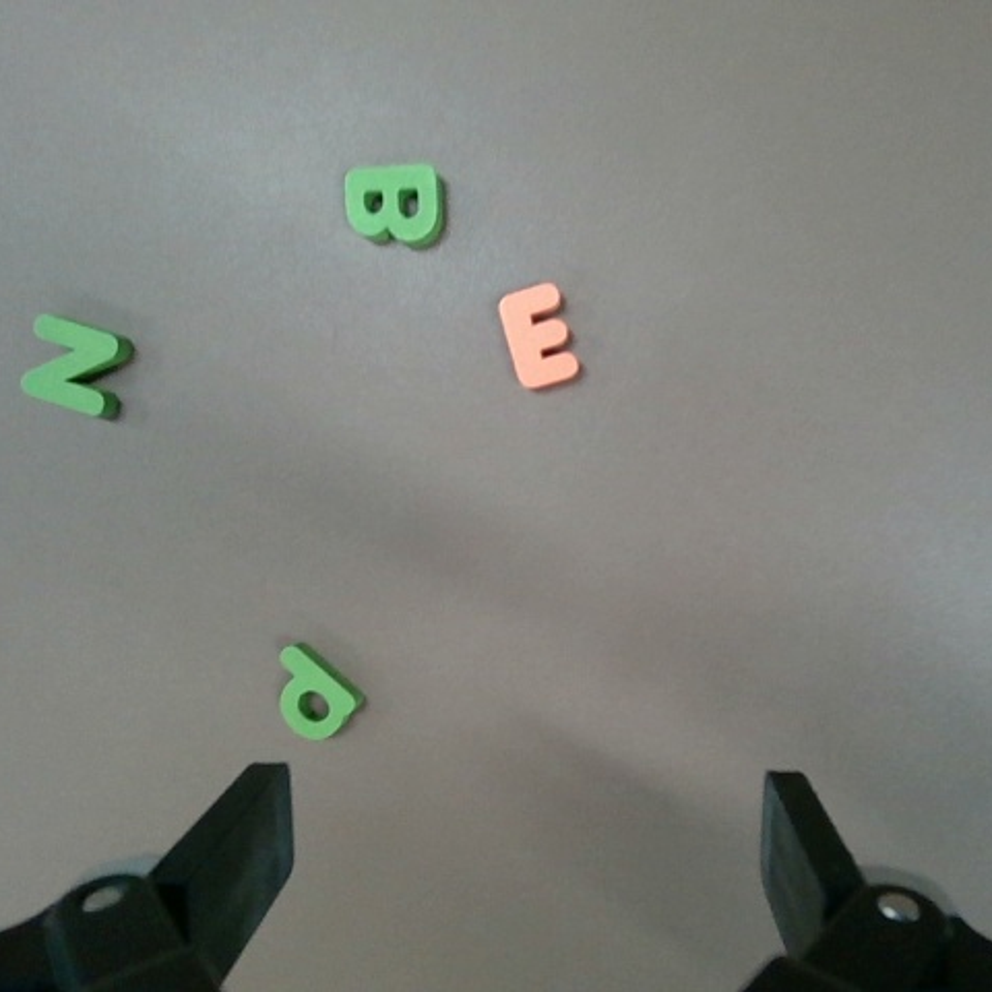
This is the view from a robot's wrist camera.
**Question:** Is the small green letter near (395, 201) located right or left of the gripper in the camera view?
**Answer:** left

**Question:** Please determine whether the orange letter near (534, 342) exceeds 0.1 m in straight-line distance from the gripper's fingertips.
**Answer:** Yes.

